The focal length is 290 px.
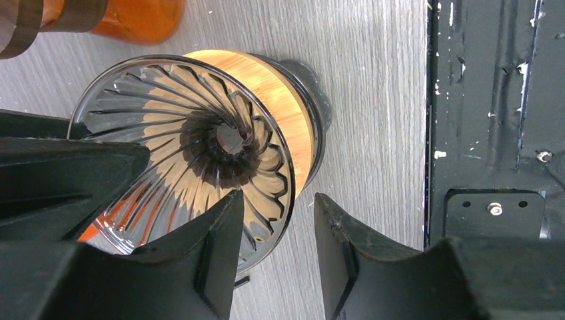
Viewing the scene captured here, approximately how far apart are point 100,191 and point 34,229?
27mm

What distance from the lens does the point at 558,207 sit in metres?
0.229

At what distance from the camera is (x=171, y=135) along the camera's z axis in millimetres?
186

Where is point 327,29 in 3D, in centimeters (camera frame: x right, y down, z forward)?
(3.6, -10.7, 23.1)

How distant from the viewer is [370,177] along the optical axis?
0.882 feet

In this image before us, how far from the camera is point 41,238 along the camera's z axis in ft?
0.358

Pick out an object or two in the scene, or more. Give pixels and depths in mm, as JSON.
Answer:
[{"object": "black base rail", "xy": [494, 100], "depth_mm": 217}, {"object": "grey desk", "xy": [373, 100], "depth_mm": 242}]

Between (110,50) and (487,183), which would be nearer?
(487,183)

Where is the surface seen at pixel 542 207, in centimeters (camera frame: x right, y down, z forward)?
(21.0, 3.6, 22.9)

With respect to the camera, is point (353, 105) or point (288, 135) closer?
point (288, 135)

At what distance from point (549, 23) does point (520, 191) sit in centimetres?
12.6

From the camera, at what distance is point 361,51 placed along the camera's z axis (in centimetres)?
23.0

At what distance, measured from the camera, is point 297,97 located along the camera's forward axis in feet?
0.542

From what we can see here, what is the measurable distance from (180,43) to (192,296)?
0.258 meters

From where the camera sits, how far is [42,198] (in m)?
0.104

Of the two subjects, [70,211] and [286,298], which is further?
[286,298]

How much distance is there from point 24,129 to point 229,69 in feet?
0.351

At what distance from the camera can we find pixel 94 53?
0.297 meters
